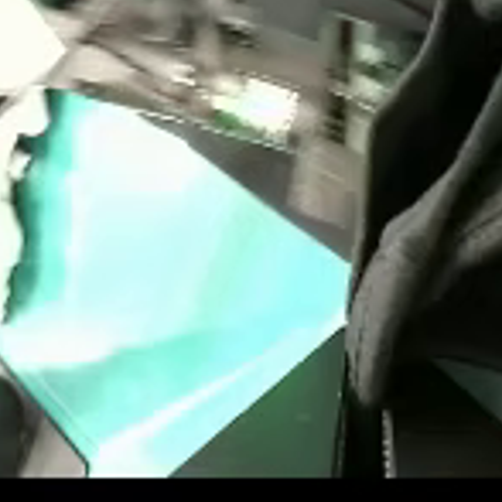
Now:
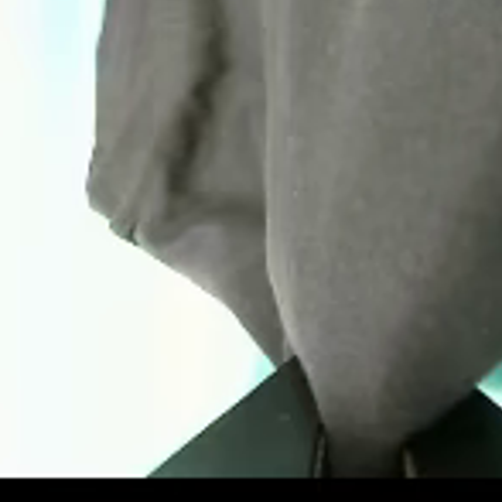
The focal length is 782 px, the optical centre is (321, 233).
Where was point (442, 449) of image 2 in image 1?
on the gripper
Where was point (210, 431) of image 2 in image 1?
on the gripper
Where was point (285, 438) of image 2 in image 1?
on the gripper
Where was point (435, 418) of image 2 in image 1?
on the gripper
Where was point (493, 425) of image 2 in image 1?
on the gripper
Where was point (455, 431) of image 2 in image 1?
on the gripper
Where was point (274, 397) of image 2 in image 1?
on the gripper
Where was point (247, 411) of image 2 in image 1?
on the gripper
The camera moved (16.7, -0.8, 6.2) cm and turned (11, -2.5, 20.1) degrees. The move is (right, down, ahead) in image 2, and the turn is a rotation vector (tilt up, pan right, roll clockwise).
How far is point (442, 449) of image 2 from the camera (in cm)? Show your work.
Match in image 1: it moves with the camera, so can't triangulate
Depth ≈ 11.2 cm
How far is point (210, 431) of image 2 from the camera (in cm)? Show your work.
Match in image 1: it moves with the camera, so can't triangulate
Depth ≈ 11.4 cm
